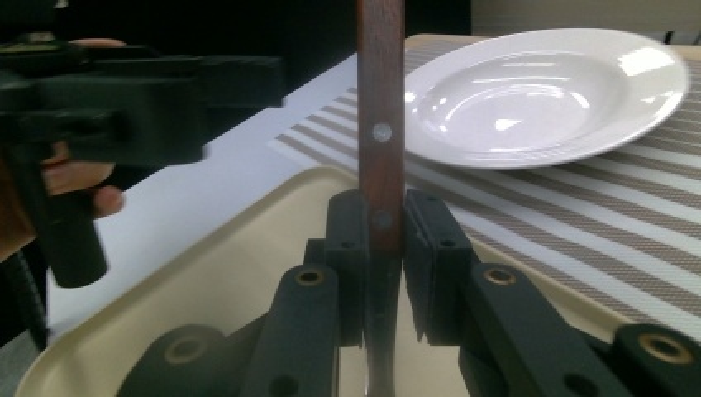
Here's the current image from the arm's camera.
[request] Which is closest to the camera between the handle seen at 381,124 and the point at 338,81?
[reply] handle seen at 381,124
[request] Tell me the distance from the viewpoint to the point at 675,22. (Unit: metres) Digits only.
[reply] 1.090
[request] What distance is the point at 518,80 from the camera at? (Unit: metres) Digits only.
[reply] 0.332
[request] What's the distance from my viewpoint to the point at 481,293? (Unit: metres) Digits only.
[reply] 0.065
[request] Report the depth value at the point at 430,353. (Unit: metres) Digits only.
[reply] 0.180
[request] If you stretched a string from the handle seen at 381,124 straight to the point at 675,22, how long would it be? (Unit: metres) Digits only.
[reply] 1.496
[request] Guess how far the point at 23,101 is from the lens. (Unit: metres) Digits only.
[reply] 0.102
[request] I'd like the distance from the camera to the point at 529,262. (Unit: metres) Digits only.
[reply] 0.204
